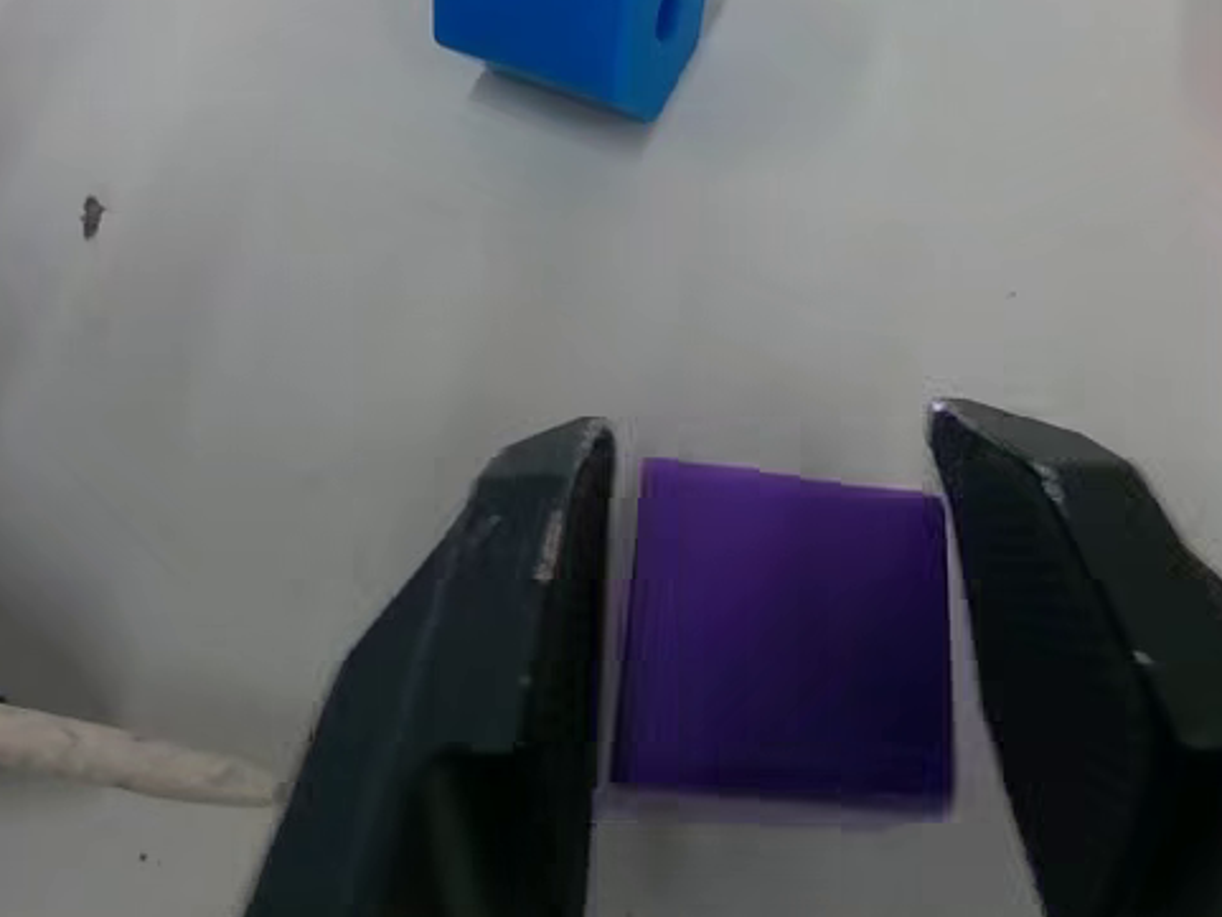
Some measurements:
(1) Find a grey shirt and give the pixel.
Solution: Not in view.
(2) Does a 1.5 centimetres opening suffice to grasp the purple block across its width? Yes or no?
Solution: No.
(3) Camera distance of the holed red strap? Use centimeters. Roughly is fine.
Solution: Not in this picture.
